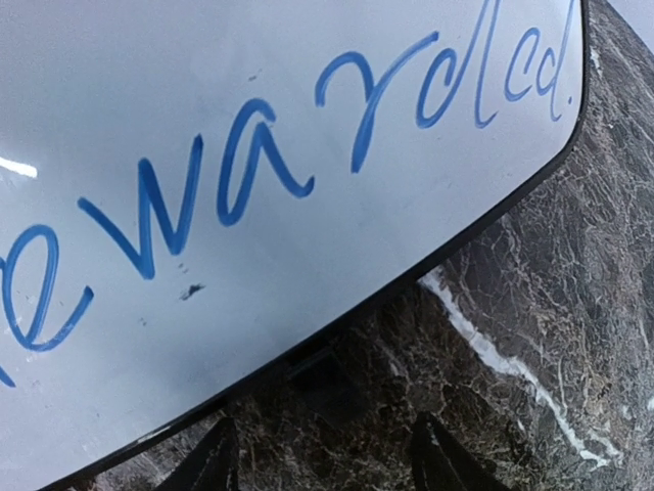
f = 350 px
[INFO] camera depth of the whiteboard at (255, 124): 0.058m
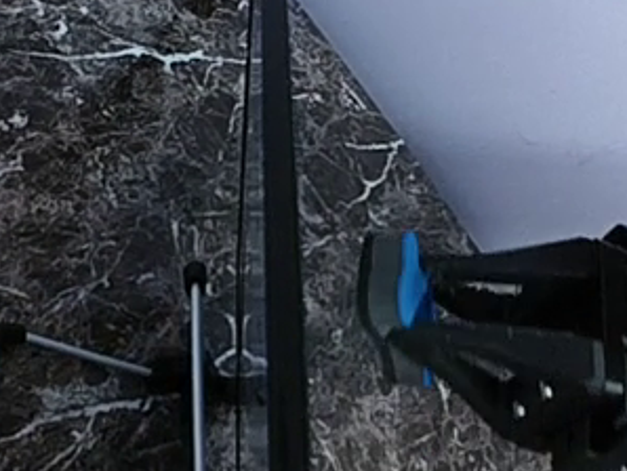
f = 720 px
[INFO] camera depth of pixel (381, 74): 0.873m
